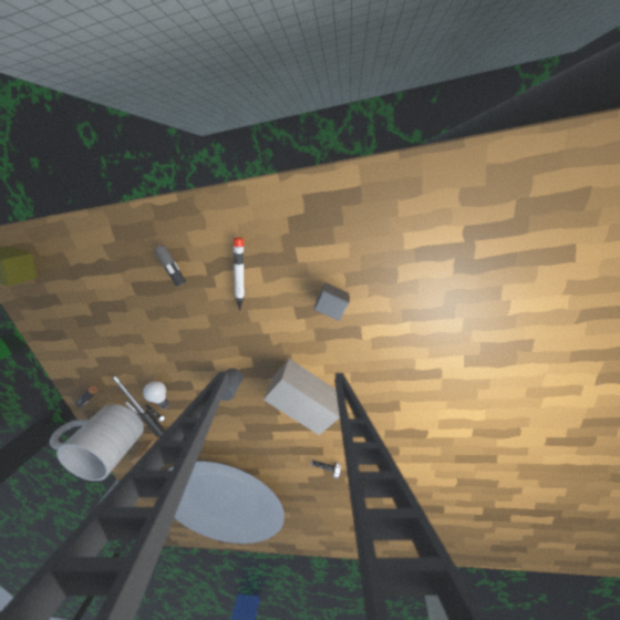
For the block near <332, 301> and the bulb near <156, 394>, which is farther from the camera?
The bulb
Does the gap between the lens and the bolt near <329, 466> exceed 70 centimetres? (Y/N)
N
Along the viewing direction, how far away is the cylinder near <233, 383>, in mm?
Roughly 386 millimetres
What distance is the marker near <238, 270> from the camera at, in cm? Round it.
Roughly 33 centimetres
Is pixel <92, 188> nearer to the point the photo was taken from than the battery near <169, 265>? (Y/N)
N
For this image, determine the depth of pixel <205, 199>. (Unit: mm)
Roughly 315 millimetres
